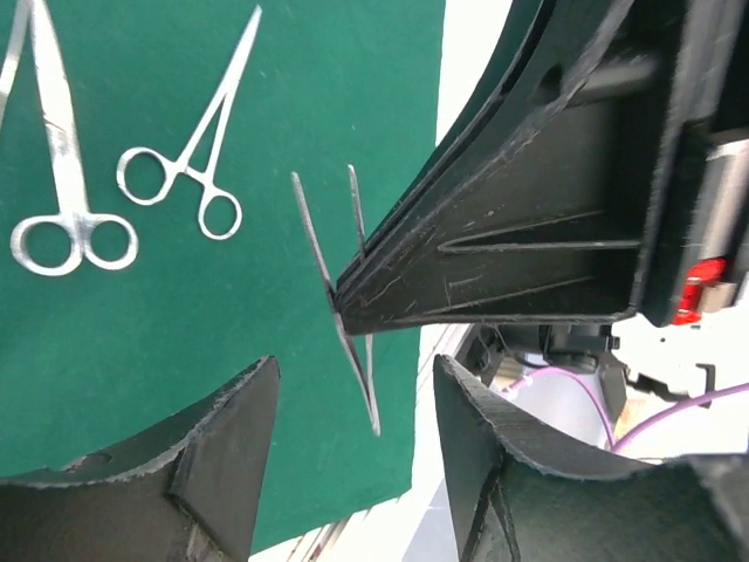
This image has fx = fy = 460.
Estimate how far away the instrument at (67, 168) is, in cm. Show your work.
True size ~ 11.2 cm
Endpoints: (57, 37), (76, 267)
Size in the image = sqrt((76 - 57)**2 + (267 - 37)**2) = 231 px
Distance = focal length * true size / size in the image = 460 * 11.2 / 231 = 22.3 cm
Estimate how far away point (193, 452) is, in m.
0.076
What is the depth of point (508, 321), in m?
0.131
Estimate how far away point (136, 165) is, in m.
0.248
